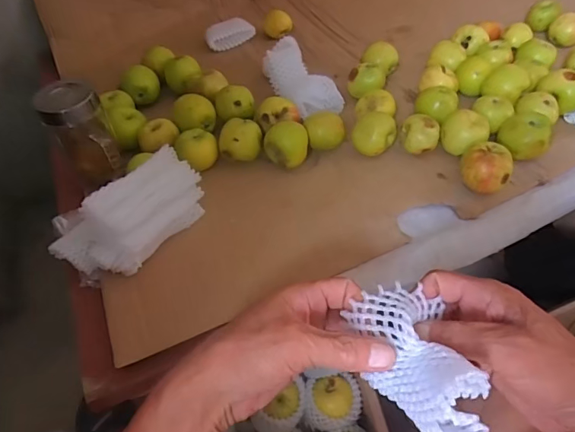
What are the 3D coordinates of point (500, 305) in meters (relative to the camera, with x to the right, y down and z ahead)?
(0.142, 0.059, 0.288)

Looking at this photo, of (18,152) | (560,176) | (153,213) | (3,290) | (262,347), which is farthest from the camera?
(18,152)

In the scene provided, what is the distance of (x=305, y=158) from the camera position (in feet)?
1.979

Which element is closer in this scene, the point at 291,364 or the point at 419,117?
the point at 291,364

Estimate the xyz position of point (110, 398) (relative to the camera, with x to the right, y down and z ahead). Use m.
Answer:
(-0.177, 0.183, 0.434)

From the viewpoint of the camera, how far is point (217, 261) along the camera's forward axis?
512mm

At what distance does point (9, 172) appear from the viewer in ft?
3.542

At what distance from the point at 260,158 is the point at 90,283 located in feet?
0.910

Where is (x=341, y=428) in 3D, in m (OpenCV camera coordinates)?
(0.069, 0.275, 0.560)

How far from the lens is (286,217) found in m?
0.547

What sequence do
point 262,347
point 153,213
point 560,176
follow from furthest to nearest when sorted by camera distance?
point 560,176
point 153,213
point 262,347

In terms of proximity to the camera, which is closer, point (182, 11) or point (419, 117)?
point (419, 117)

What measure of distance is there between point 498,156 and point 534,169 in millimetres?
95

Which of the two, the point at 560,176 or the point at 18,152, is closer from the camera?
the point at 560,176

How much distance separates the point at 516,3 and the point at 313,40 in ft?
1.457

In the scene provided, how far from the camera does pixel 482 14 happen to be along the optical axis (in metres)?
0.913

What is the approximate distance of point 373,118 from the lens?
0.585 m

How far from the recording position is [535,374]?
25.5cm

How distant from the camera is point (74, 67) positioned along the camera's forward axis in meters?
0.852

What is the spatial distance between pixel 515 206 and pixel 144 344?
469 mm

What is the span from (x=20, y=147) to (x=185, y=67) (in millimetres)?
553

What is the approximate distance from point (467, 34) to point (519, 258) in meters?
0.400

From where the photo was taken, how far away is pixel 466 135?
577 mm
